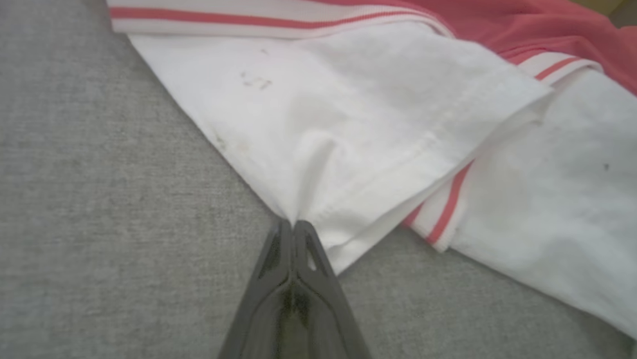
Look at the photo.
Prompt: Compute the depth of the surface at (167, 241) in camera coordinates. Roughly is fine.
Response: Approx. 3 inches.

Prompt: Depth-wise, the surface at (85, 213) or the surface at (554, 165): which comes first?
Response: The surface at (85, 213).

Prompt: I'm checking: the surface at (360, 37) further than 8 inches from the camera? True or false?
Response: False.

